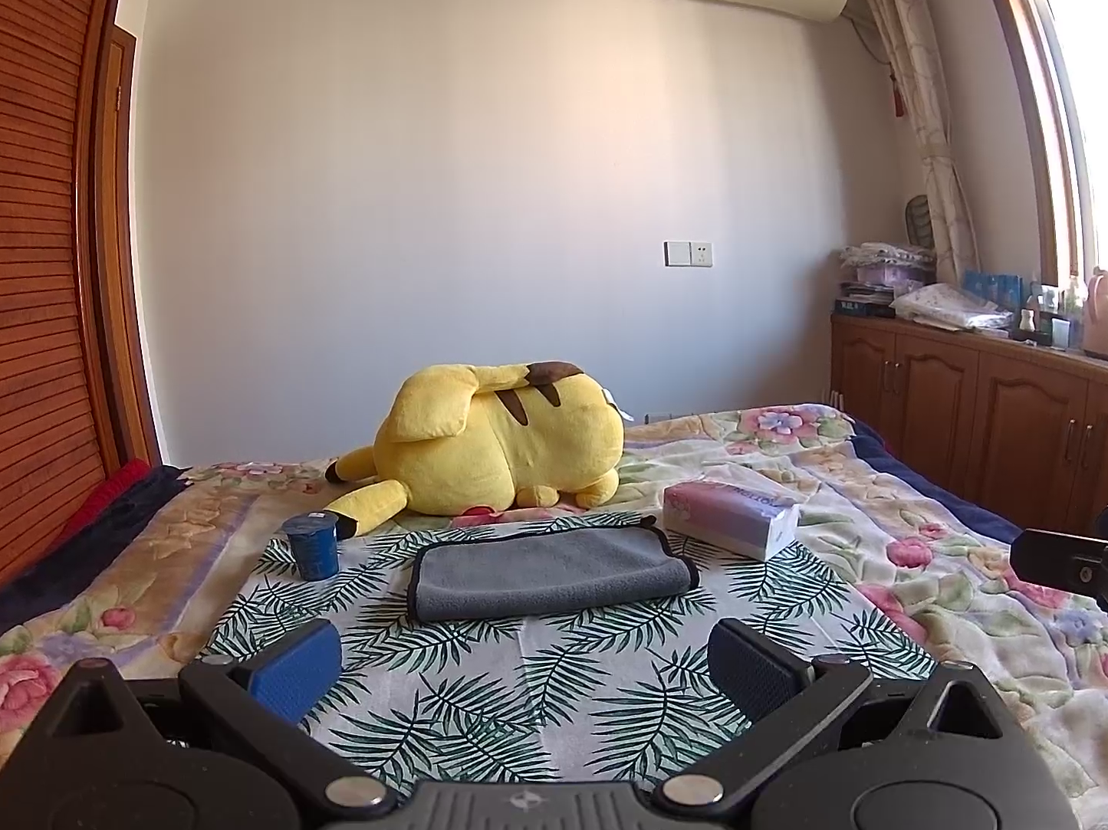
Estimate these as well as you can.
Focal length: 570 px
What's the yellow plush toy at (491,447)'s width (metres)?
0.227 m
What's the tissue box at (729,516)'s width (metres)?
0.078 m
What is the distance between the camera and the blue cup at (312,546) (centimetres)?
62.6 cm
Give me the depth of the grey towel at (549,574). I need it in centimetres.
61.9 cm
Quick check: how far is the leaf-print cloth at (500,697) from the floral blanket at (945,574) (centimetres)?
56.4 cm
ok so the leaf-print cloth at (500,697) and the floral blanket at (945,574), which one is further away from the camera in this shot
the floral blanket
